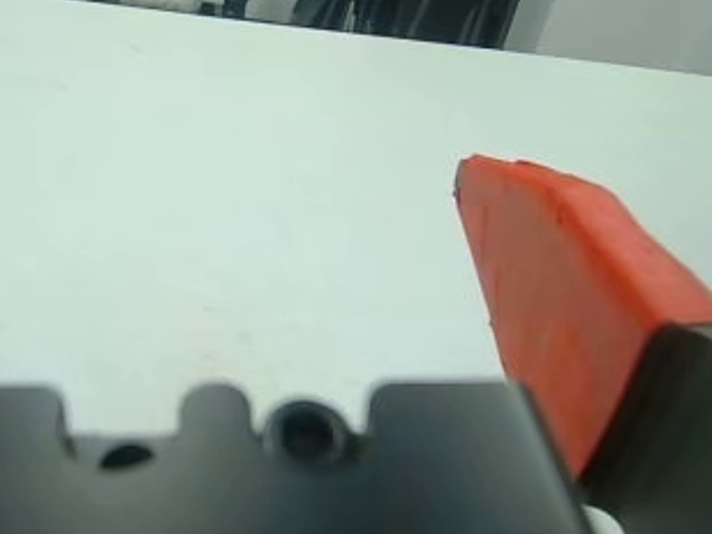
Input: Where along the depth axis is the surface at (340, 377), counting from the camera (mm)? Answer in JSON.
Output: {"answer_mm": 206}
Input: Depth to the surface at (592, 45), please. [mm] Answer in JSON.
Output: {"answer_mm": 2965}
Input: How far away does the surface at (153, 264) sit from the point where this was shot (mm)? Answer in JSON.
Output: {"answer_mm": 233}
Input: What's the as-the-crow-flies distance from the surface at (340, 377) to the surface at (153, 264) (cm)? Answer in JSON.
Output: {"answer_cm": 8}
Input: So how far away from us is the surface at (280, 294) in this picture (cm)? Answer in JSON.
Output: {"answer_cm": 24}
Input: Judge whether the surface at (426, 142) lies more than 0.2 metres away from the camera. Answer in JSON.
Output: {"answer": true}
